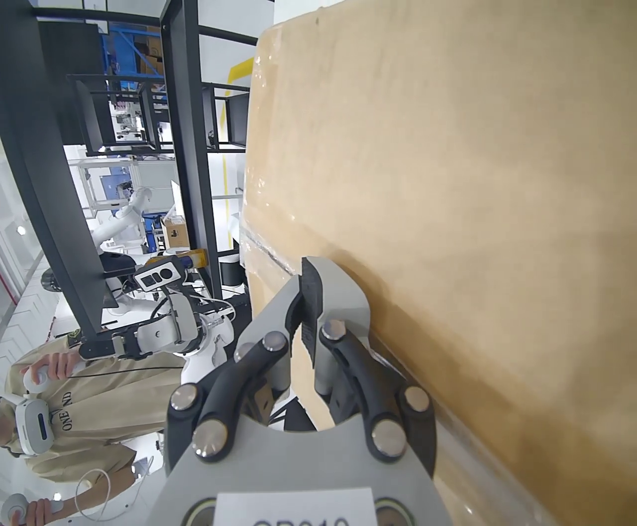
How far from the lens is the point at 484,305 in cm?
6.7

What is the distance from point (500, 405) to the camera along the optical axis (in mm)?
68

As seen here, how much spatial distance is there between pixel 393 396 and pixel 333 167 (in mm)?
89

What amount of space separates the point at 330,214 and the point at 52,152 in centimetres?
78.8

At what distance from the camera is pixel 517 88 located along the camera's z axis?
0.050m

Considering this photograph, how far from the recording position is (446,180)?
0.069m

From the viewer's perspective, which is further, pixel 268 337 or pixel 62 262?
pixel 62 262

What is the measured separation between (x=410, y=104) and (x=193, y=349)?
440mm

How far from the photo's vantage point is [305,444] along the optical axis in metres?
0.056

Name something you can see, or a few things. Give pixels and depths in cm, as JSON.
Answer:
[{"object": "box", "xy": [448, 198], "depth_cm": 7.0}]

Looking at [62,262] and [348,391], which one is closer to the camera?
[348,391]

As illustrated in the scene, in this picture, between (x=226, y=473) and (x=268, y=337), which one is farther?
(x=268, y=337)

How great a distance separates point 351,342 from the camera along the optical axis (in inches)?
3.16

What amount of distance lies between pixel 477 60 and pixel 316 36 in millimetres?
73

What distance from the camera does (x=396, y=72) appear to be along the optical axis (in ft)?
0.241

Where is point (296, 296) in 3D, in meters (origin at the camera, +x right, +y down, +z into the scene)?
(-0.007, 0.015, 0.107)

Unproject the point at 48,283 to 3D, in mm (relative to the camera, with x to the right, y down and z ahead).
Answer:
(-1374, 93, 1192)

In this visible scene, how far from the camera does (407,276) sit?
0.087 metres
